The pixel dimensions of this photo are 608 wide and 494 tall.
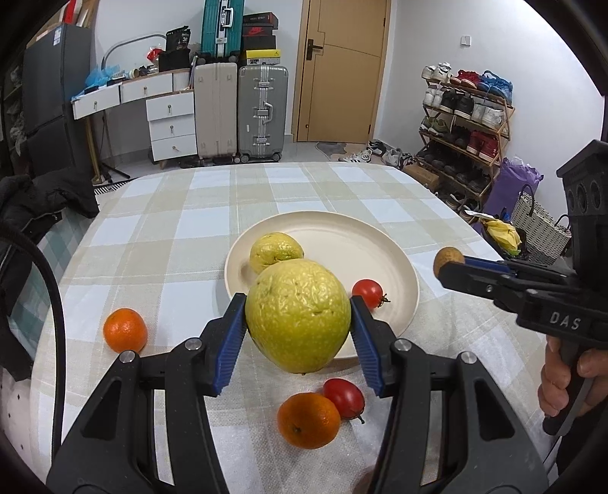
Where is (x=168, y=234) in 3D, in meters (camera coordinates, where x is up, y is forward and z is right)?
(0.006, 0.305, -0.189)

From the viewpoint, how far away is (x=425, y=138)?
2.050 metres

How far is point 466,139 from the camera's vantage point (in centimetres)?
132.3

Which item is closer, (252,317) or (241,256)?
(252,317)

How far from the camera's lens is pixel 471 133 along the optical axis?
122.5 centimetres

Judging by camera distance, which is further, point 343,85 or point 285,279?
point 343,85

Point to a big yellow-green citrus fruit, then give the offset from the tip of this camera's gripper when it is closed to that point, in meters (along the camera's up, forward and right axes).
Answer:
(298, 315), offset (0.003, -0.039, 0.001)

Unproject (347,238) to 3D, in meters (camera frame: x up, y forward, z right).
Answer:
(0.001, 0.322, 0.070)

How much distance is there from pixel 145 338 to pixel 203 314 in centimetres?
6.8

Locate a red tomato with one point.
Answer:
(368, 293)

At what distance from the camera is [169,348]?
0.590 feet

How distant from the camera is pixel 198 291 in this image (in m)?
0.239

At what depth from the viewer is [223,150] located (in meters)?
1.865

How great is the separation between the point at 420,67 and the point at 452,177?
1631 mm

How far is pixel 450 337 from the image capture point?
0.678 feet

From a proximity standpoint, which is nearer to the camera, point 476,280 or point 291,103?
point 476,280

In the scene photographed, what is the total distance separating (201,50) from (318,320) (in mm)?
2130

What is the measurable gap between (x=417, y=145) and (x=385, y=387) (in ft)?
9.663

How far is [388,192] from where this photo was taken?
1.550 feet

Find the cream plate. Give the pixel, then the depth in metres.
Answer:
(342, 243), 0.314 metres

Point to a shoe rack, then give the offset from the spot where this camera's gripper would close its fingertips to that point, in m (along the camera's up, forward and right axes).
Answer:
(464, 125), offset (0.961, 1.264, 1.366)
